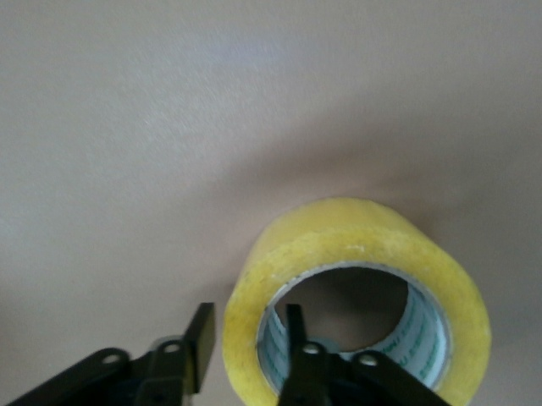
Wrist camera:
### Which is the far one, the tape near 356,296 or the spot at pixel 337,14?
the tape near 356,296

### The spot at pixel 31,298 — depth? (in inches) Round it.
approximately 8 in

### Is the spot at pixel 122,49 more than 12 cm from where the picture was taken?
yes

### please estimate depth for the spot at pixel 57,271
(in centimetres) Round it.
approximately 20 cm

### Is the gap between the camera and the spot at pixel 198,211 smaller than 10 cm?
no

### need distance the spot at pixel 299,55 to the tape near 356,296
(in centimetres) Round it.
approximately 13 cm

